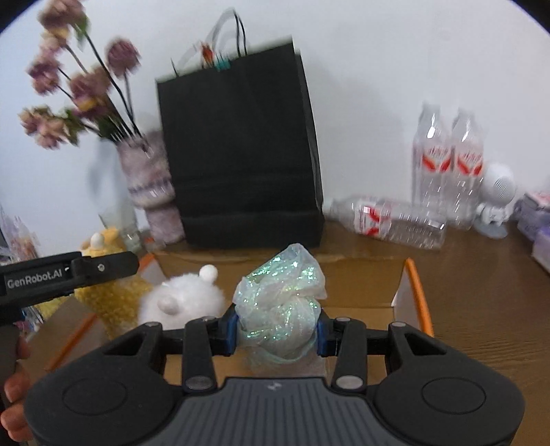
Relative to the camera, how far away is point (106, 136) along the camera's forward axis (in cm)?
40.0

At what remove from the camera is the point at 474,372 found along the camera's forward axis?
0.159 ft

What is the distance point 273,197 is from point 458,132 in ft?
1.125

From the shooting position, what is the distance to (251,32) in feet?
1.136

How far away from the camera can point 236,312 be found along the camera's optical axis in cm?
11.6

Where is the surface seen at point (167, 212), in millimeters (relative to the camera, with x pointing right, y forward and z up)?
(-222, 492, 72)

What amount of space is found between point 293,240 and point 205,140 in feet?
0.717

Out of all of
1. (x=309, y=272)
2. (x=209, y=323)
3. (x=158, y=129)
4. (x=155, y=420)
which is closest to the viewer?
(x=155, y=420)

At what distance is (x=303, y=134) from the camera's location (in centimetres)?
32.7

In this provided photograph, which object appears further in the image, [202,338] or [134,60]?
[134,60]

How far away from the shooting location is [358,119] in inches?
15.57

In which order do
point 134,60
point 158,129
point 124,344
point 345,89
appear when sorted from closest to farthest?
point 124,344, point 134,60, point 345,89, point 158,129

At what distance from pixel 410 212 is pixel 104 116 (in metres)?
0.544

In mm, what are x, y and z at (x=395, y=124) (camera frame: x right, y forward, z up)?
(212, 380, 218)

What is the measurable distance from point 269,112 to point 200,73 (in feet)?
0.456

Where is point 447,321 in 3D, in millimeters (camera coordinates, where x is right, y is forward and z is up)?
(194, 234, -84)

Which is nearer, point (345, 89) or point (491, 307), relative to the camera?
point (491, 307)

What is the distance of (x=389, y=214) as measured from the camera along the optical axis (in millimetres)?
368

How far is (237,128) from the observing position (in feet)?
1.159

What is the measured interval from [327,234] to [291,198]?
10.0 centimetres

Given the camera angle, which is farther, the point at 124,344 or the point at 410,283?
the point at 410,283

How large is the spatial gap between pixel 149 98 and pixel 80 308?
46.8 centimetres

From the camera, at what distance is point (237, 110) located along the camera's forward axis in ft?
1.114
